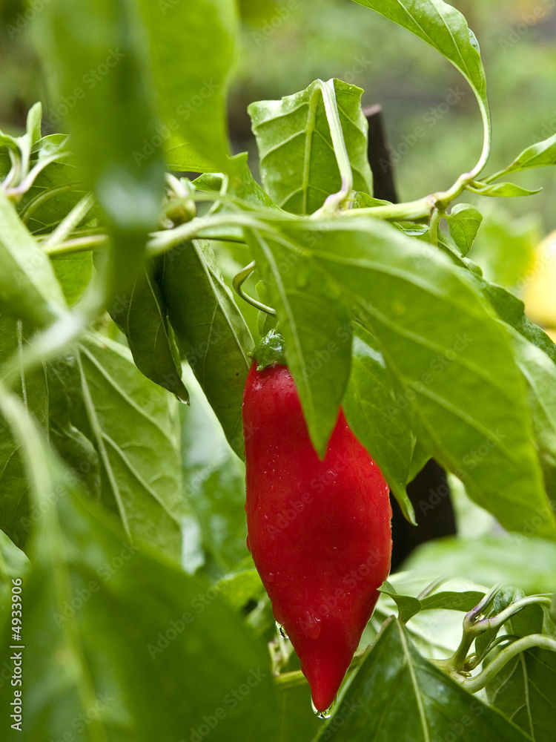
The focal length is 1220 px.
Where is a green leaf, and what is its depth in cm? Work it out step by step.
Position in the image: (308, 328)
Edge pixels: (288, 234), (324, 452)
Size in the image = √((324 − 288)² + (452 − 234)²) = 221 px
Actual size ≈ 5.4 cm
Depth = focal length × actual size / size in the image = 1220 × 5.4 / 221 = 29.8 cm
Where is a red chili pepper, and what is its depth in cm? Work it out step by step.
Position in the image: (313, 526)
Edge pixels: (272, 336), (331, 701)
Size in the image = √((331 − 272)² + (701 − 336)²) = 370 px
Actual size ≈ 10.2 cm
Depth = focal length × actual size / size in the image = 1220 × 10.2 / 370 = 33.6 cm
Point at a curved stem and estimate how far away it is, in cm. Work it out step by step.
Position in the image: (337, 148)
Edge pixels: (331, 80), (340, 205)
Size in the image = √((340 − 331)² + (205 − 80)²) = 125 px
Actual size ≈ 3.5 cm
Depth = focal length × actual size / size in the image = 1220 × 3.5 / 125 = 34.2 cm
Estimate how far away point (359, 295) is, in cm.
28.5
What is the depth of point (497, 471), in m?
0.28
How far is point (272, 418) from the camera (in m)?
0.34
